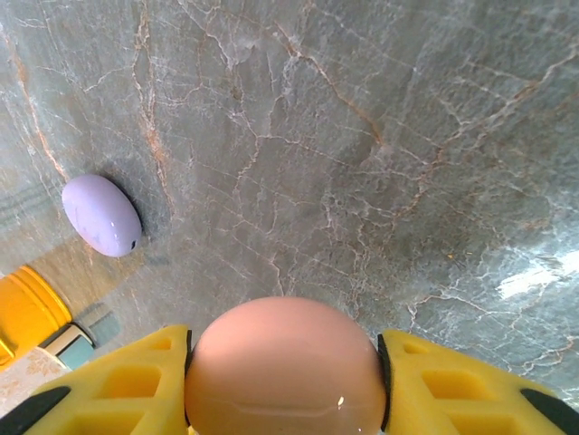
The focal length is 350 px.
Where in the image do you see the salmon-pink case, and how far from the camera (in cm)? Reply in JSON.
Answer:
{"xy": [285, 390], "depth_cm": 7.4}

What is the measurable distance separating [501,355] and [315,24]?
114mm

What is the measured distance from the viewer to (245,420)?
74mm

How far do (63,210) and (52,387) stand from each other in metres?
0.24

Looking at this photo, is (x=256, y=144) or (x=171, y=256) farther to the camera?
(x=171, y=256)

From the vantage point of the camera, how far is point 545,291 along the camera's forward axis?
0.306ft

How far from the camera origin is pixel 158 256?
0.693 ft

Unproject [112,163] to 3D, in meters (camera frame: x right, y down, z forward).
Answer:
(-0.094, -0.026, 0.182)

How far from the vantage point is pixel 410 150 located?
0.306 feet

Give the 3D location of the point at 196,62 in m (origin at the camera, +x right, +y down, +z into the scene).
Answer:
(-0.032, -0.050, 0.117)

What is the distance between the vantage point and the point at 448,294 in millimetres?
111

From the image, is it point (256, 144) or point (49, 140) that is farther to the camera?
point (49, 140)

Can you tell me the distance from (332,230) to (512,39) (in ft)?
0.24

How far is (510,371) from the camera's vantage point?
0.372ft

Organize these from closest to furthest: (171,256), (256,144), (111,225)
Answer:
1. (256,144)
2. (111,225)
3. (171,256)

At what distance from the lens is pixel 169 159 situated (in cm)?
15.4

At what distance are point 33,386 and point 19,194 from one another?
0.44 m

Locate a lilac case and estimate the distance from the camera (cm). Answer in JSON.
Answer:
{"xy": [101, 216], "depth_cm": 17.8}

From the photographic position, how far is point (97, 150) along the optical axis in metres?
0.18
